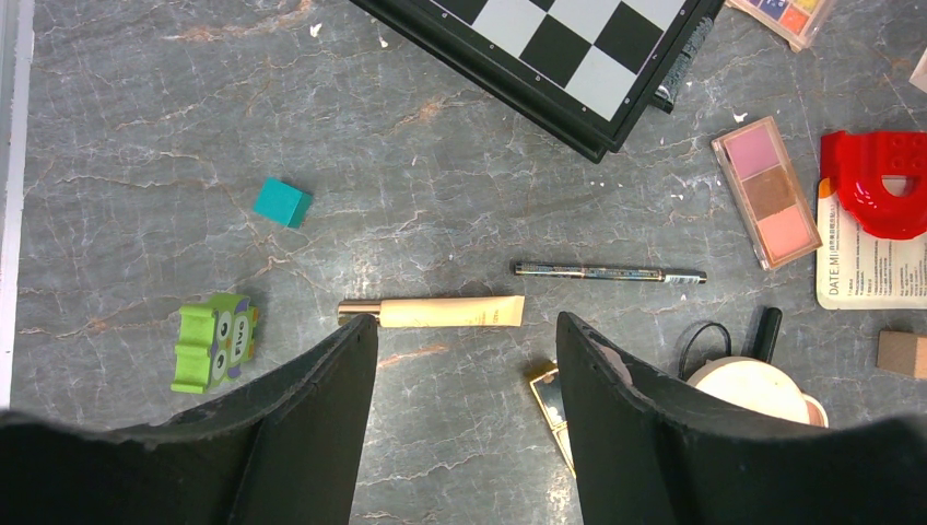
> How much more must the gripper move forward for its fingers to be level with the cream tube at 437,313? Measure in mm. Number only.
97
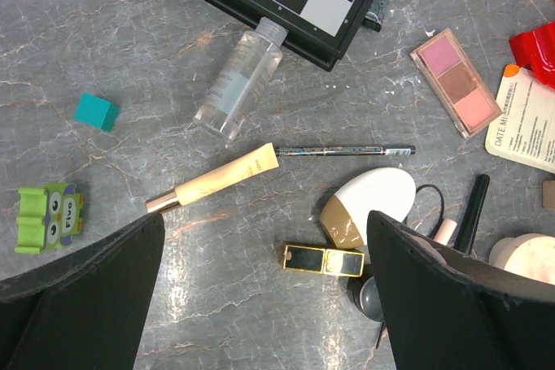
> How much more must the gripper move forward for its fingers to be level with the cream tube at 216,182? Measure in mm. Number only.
117
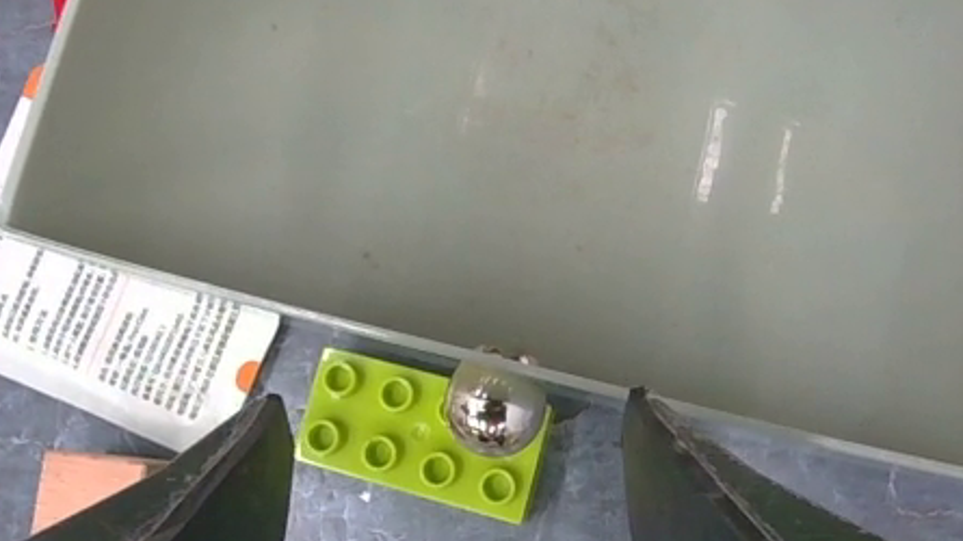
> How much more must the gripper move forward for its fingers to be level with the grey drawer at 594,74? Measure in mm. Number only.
131
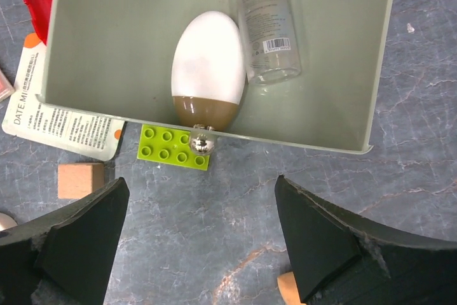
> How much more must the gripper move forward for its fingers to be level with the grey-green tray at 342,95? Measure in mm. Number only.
73
